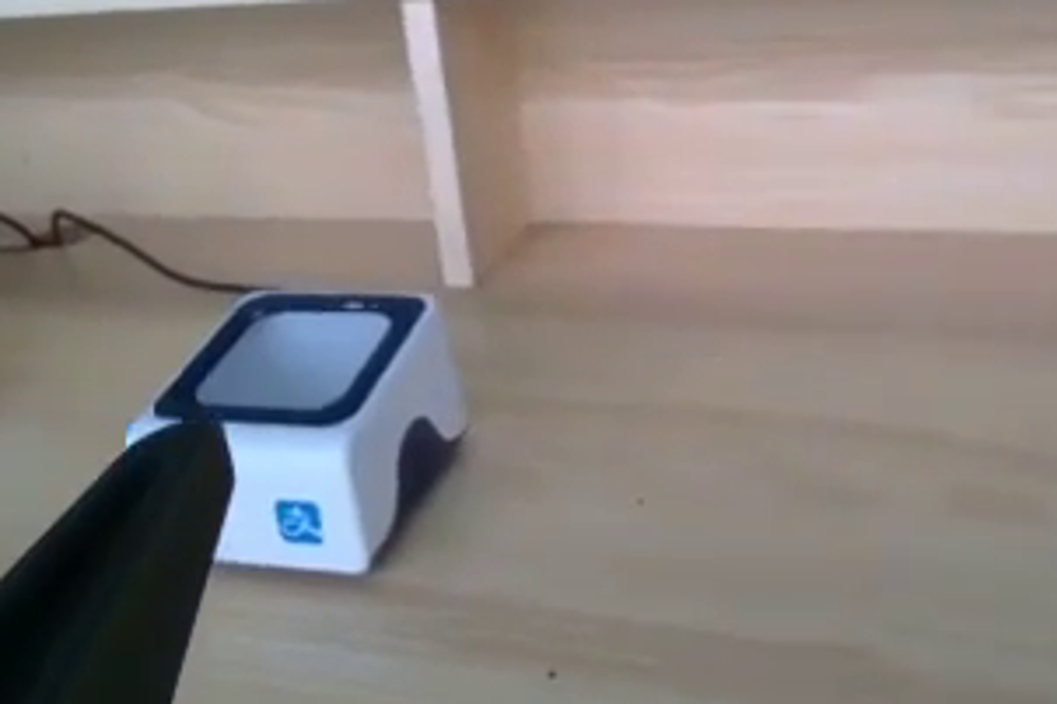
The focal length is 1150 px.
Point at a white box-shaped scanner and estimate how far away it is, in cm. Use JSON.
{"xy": [327, 387], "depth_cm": 43.6}
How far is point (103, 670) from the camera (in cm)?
8.9
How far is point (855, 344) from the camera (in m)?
0.548
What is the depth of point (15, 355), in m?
0.634
